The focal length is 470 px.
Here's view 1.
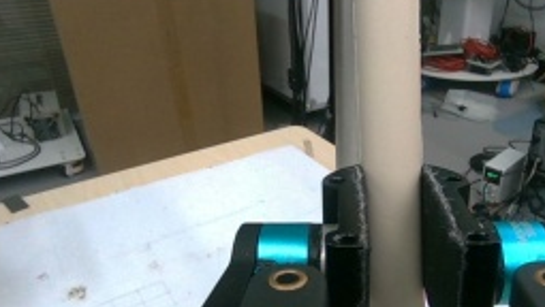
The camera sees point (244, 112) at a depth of two hundred nineteen centimetres.
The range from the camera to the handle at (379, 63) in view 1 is nine centimetres.
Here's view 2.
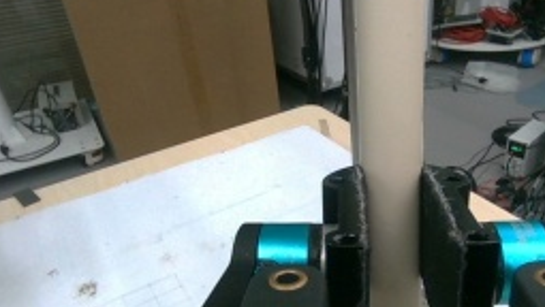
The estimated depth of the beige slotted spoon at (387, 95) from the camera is nine centimetres.
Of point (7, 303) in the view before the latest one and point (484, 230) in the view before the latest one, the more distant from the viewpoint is point (7, 303) in the view before the latest one.
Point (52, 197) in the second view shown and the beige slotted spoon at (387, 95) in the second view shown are sixty-two centimetres apart.
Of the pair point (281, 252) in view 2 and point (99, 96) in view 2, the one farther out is point (99, 96) in view 2.
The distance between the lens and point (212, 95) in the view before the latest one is two hundred ten centimetres.
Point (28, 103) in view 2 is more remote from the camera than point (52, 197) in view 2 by one hundred eighty-seven centimetres.
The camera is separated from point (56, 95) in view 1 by two hundred fifty-four centimetres.
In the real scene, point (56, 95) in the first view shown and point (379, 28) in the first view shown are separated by two hundred sixty-nine centimetres, point to point.
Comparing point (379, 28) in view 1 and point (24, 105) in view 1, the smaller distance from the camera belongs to point (379, 28) in view 1.
